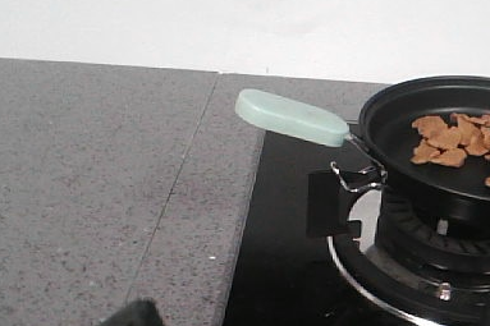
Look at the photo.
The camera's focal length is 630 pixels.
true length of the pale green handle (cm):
6
